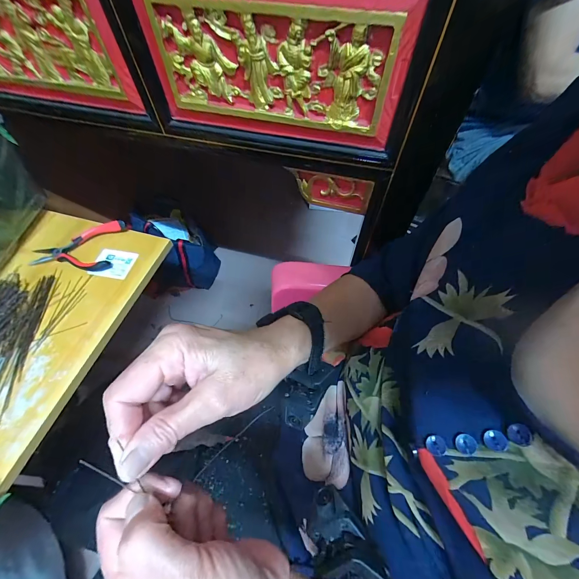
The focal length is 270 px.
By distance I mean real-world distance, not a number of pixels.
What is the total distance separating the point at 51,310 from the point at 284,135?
38.3cm

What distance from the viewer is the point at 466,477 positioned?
16.2 centimetres

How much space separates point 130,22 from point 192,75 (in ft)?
0.209

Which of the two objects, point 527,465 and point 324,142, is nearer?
point 527,465

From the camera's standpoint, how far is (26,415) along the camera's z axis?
303 millimetres

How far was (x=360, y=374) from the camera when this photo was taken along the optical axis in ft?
0.884

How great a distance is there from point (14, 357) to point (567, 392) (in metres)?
0.525

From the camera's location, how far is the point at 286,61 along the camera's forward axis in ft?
0.828

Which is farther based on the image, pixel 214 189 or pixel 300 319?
pixel 214 189

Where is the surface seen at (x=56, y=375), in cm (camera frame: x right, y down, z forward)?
(-27.7, 10.3, 32.7)

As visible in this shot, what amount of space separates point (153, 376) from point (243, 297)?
0.889 metres

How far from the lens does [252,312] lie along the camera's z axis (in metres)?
1.046

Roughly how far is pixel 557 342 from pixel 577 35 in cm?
69.8

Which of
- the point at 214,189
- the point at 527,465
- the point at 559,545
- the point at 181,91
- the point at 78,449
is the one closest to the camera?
the point at 559,545

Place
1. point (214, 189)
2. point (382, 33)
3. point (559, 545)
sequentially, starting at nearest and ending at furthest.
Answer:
point (559, 545) < point (382, 33) < point (214, 189)

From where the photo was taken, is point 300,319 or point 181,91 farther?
point 181,91

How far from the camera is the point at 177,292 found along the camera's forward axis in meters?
0.956

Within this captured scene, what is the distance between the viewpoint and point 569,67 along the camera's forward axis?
1.730ft

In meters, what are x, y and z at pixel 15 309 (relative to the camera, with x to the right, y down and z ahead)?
(-0.370, 0.027, 0.371)

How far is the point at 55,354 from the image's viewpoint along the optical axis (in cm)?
34.4

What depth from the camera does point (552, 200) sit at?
16.1 centimetres

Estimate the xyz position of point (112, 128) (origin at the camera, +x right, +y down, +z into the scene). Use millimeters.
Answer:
(-234, -214, 364)

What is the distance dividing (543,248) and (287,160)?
0.268 metres
